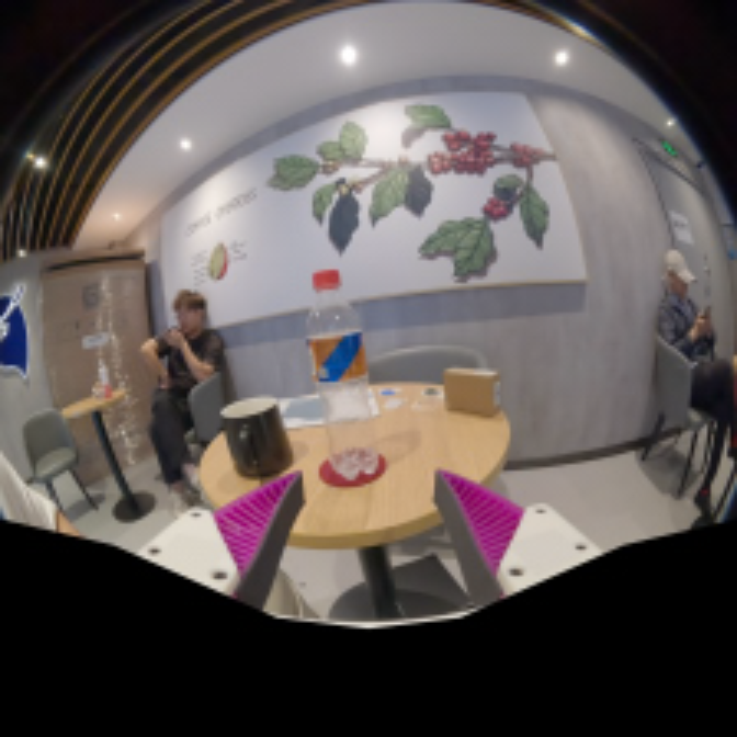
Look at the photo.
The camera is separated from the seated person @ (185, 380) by 1.6 m.
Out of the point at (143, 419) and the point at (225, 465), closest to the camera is the point at (225, 465).
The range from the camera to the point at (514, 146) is 1.0 m.
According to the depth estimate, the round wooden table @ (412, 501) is 0.3 m from the camera.
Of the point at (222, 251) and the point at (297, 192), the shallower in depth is the point at (297, 192).
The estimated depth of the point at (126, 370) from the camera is 1.8 m.
